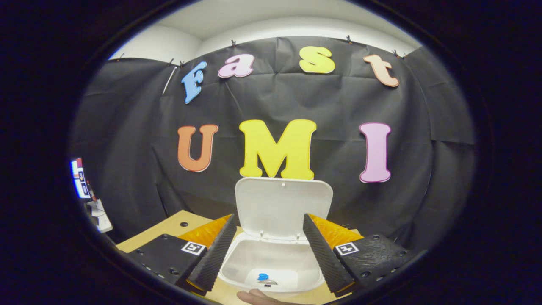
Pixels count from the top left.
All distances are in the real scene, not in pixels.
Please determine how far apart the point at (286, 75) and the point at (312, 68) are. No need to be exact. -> Roughly 14 cm.
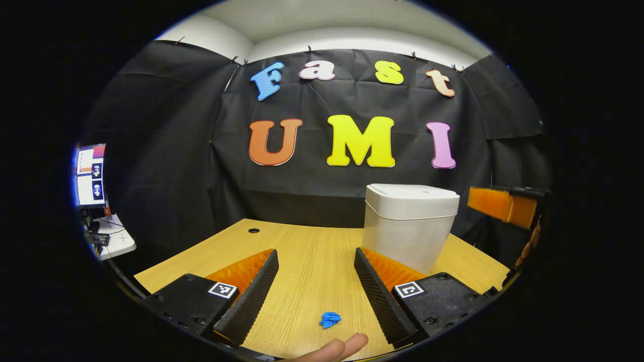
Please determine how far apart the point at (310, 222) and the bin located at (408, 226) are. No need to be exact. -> Roughly 59 cm.
